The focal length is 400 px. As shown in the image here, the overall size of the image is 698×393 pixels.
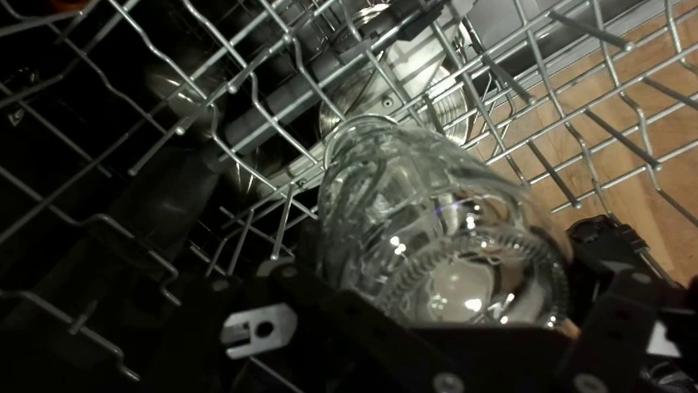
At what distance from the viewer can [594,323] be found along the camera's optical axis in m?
0.089

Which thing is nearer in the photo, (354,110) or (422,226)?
(422,226)

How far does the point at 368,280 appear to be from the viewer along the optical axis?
0.125m

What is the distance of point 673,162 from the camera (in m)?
0.963

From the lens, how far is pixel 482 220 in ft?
0.402

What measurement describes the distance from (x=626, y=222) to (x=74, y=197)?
47.32 inches

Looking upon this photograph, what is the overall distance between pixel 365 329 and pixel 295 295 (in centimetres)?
2.6

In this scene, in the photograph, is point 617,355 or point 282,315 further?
point 282,315

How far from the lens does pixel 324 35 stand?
275mm

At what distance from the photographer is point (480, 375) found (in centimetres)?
8.2

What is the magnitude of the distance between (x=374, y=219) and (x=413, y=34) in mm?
157

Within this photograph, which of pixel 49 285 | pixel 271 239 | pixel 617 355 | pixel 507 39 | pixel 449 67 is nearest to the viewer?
pixel 617 355

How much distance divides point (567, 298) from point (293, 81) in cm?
21.1

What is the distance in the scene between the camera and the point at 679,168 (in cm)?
96.9

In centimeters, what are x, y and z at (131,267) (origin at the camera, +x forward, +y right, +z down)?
(25.2, -13.8, 4.4)

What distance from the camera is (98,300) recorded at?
0.228m

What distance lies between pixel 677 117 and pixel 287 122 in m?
1.000

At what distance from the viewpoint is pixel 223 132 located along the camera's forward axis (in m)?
0.294

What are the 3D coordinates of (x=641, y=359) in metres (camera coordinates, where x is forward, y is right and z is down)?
(0.078, 0.056, 0.032)

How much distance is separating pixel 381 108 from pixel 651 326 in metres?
0.259

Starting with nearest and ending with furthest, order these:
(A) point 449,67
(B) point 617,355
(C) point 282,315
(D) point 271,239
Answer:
(B) point 617,355 < (C) point 282,315 < (A) point 449,67 < (D) point 271,239

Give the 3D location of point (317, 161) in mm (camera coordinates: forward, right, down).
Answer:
(305, -26, -27)
